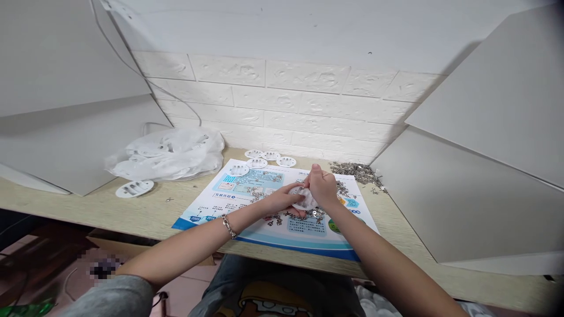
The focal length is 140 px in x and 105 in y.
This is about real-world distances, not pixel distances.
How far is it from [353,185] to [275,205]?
0.287m

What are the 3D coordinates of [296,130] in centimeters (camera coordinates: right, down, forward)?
(6.6, -13.0, 47.3)

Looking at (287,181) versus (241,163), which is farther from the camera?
(241,163)

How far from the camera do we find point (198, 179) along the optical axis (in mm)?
409

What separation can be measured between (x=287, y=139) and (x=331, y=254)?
1.371ft

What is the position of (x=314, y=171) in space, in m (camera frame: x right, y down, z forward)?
(0.077, 0.032, 0.286)

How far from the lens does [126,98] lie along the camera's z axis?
0.388m

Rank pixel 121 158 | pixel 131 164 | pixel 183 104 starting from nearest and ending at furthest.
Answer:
pixel 131 164 → pixel 121 158 → pixel 183 104

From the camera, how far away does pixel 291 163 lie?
1.629 feet

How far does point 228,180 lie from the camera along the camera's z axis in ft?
1.343

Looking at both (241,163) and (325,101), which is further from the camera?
(241,163)

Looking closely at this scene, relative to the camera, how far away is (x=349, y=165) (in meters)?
0.528

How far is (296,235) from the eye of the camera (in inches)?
11.27

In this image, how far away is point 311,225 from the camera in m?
0.309

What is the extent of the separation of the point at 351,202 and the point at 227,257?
413 millimetres

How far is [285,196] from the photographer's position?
281 millimetres

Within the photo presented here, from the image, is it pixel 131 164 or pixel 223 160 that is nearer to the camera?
pixel 131 164

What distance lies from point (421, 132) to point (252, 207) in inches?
18.28

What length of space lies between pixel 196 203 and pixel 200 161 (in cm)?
13.7

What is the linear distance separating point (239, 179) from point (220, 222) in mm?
185

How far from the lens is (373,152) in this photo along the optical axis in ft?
1.648

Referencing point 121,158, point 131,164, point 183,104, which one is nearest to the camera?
point 131,164

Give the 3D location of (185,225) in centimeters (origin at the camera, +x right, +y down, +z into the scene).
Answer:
(-19.1, 18.2, 29.2)
